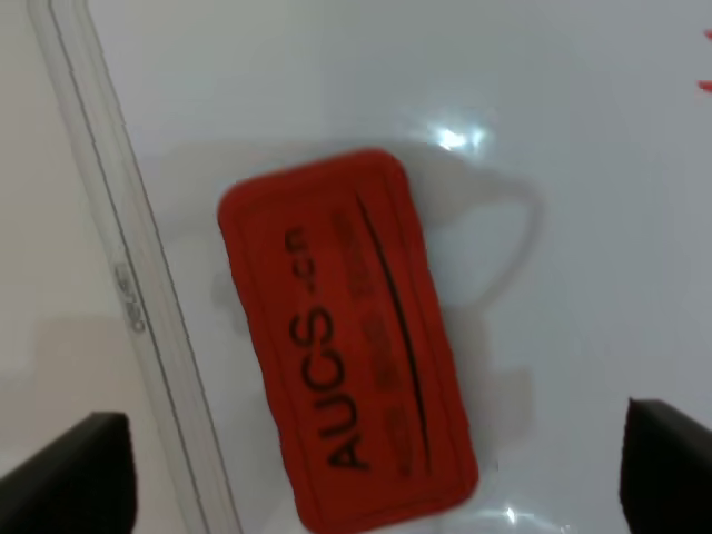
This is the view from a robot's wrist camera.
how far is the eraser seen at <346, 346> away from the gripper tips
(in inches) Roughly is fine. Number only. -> 3
